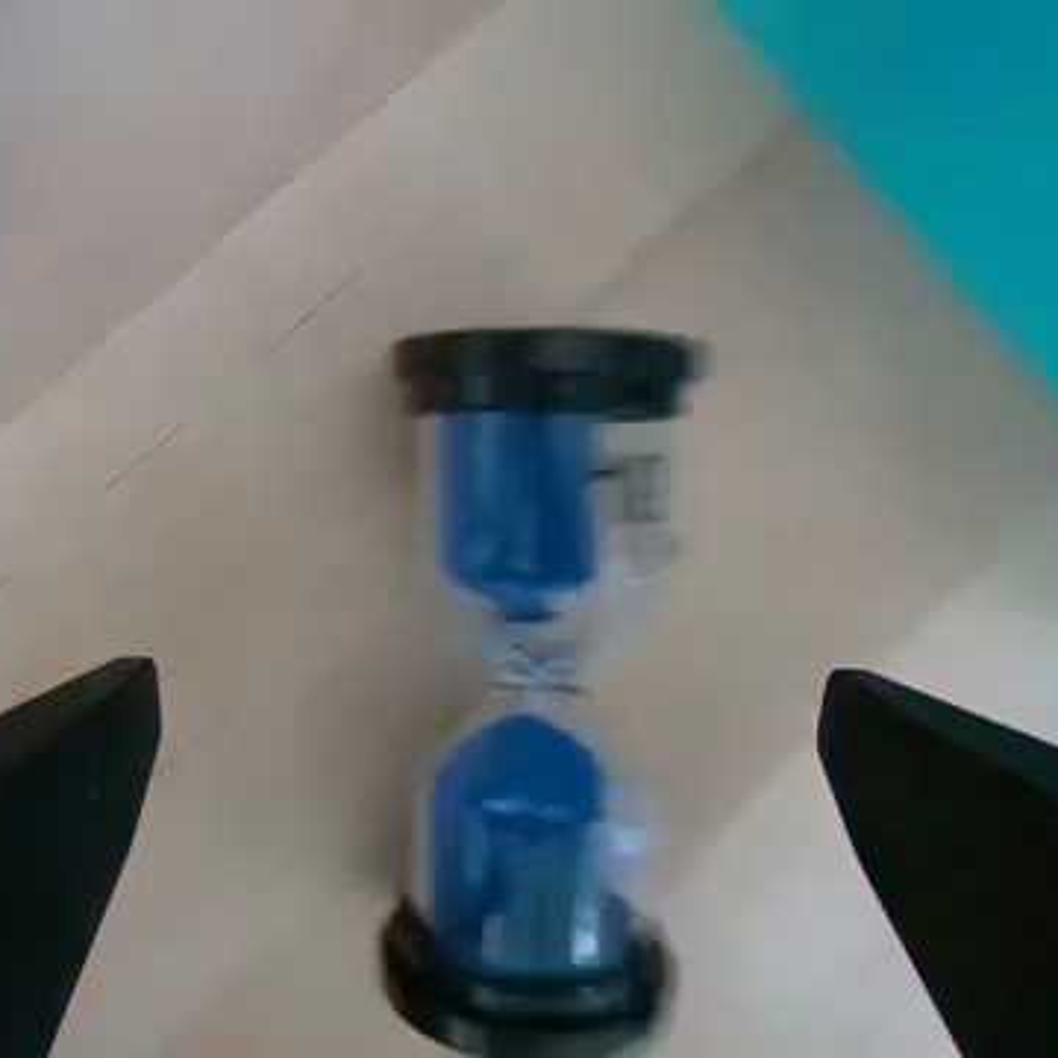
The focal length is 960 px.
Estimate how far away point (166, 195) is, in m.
0.15
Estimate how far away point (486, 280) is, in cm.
16.5
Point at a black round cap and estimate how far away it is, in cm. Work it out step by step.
Location: (495, 368)
Edges: (549, 330), (549, 409)
Size in pixels = 409 - 330 = 79 px
True size: about 1.1 cm
Distance = focal length * true size / size in pixels = 960 * 1.1 / 79 = 13.4 cm
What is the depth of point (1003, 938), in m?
0.08
